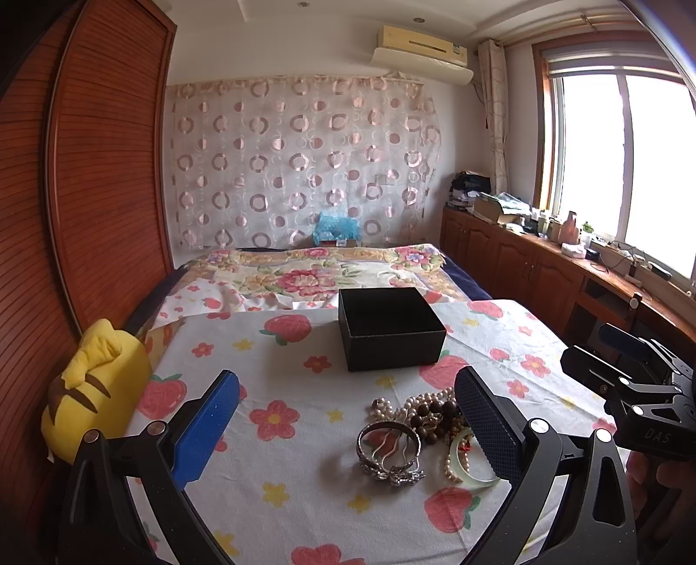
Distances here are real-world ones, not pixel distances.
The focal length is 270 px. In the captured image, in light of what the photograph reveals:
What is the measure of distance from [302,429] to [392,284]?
1037mm

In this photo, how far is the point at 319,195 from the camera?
2087 mm

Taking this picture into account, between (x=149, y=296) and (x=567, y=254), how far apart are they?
2065mm

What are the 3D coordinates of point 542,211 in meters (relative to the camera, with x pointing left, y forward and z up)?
(-1.448, 1.528, 0.623)

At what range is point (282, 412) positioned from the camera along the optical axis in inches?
10.82

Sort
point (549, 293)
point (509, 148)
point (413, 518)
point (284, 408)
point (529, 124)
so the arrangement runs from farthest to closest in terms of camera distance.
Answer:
point (509, 148) → point (529, 124) → point (549, 293) → point (284, 408) → point (413, 518)

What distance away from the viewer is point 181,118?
1503 mm

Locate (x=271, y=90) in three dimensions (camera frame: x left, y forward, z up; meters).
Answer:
(0.599, 1.583, 1.612)

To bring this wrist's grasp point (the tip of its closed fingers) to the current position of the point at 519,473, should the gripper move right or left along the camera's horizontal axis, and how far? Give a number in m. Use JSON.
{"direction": "right", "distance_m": 0.049}

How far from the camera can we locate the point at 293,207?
2073 millimetres

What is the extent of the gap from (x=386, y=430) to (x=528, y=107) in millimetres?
2453

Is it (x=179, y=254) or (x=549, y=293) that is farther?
(x=179, y=254)

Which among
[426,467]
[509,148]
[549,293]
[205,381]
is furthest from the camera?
[509,148]

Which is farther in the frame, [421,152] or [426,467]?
[421,152]

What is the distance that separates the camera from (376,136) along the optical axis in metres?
1.902

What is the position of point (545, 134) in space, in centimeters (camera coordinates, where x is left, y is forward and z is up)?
(-150.4, 132.9, 122.2)

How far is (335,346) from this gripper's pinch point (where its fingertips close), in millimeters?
257

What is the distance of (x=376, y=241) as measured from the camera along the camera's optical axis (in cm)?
229.9

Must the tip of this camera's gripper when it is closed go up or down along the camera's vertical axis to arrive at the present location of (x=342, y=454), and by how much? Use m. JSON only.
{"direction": "down", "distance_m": 0.122}

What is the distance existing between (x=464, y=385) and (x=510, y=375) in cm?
30.4

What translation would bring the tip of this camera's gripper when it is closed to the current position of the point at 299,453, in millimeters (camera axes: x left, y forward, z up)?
(47, 98, -121)

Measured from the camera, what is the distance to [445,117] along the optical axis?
1.890m

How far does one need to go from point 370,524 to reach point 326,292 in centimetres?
99.7

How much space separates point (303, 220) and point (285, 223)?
0.150 metres

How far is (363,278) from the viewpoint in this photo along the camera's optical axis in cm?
128.3

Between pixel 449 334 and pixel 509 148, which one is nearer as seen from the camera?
pixel 449 334

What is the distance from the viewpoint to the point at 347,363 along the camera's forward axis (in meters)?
0.333
